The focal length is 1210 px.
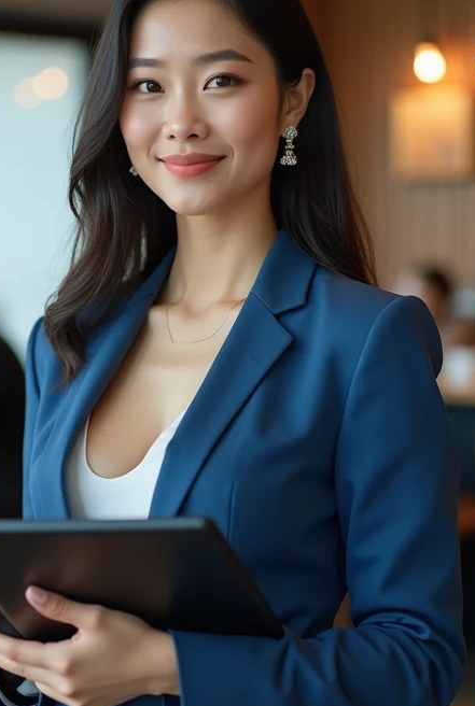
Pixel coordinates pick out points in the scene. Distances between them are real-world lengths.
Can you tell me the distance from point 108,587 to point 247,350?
0.33 metres

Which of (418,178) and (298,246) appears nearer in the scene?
(298,246)

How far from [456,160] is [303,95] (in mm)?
5381

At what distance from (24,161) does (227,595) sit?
595cm

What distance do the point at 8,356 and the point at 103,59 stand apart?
8.68 feet

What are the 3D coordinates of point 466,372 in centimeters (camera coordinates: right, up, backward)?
(99, -9, -526)

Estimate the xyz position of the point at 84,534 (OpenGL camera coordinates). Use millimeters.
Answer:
(-123, -146, -969)

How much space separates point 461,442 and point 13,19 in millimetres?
3577

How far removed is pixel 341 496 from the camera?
4.01ft

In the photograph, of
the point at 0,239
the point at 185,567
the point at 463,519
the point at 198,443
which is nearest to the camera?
the point at 185,567

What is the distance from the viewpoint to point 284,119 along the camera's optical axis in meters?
1.40

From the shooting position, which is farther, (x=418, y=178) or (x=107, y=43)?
(x=418, y=178)

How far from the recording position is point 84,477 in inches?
52.4

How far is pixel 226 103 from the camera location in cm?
129

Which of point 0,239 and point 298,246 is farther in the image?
point 0,239

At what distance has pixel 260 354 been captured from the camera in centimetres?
127

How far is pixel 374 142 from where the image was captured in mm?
7146

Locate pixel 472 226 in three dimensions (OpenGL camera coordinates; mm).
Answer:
(1290, 696, -6702)

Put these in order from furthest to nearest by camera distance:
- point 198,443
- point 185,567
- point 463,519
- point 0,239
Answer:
point 0,239, point 463,519, point 198,443, point 185,567

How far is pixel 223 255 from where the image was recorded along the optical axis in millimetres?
1439

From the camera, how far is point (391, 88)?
7036 mm

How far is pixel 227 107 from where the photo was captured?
1.29 meters

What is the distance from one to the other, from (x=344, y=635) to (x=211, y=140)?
0.53 meters
